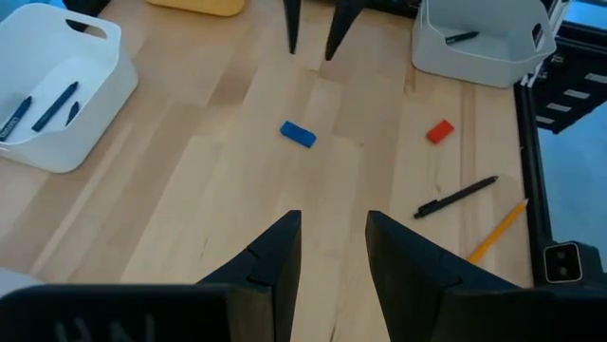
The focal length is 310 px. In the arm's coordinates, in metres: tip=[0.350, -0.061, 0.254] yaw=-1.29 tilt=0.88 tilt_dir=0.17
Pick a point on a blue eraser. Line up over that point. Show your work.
Blue eraser: pixel (298, 135)
Going straight down, the gripper lands at: (286, 310)
Offset right in the image ~ 0.009 m
Offset up in the image ~ 0.225 m
Image right, in the arm's axes = (cos(yaw), sin(yaw)) = (cos(-1.29), sin(-1.29)) = (0.277, -0.961)
Image up, in the arm's axes = (-sin(yaw), cos(yaw)) = (0.961, 0.277)
Move = offset right * image right + offset up * image up = 0.009 * (0.277, -0.961) + 0.225 * (0.961, 0.277) = (0.219, 0.054) m
Target = tip + move = (0.350, -0.061) + (0.219, 0.054) = (0.569, -0.007) m
Distance to move = sqrt(0.219**2 + 0.054**2) = 0.226 m
Lined up already (within 0.02 m)? 0.226 >= 0.02, so no
